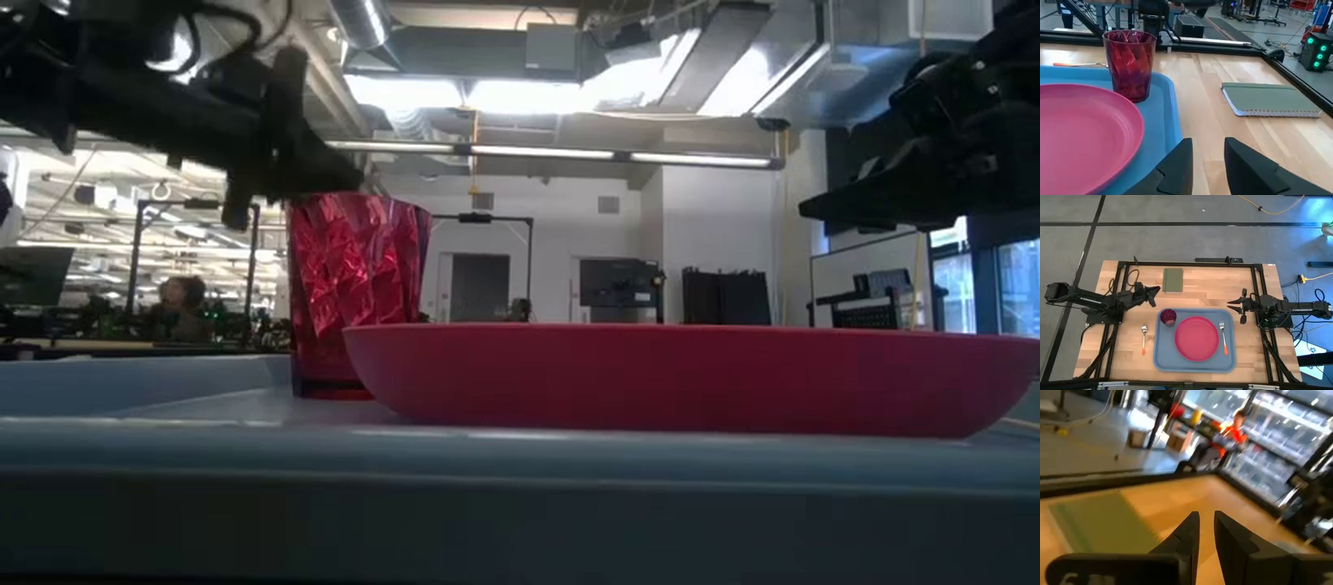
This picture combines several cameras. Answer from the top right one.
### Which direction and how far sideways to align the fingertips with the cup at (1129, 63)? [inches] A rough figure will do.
4 to the left

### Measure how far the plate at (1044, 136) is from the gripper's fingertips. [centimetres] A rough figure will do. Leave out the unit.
28

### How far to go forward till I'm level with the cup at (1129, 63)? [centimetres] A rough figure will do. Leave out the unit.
28

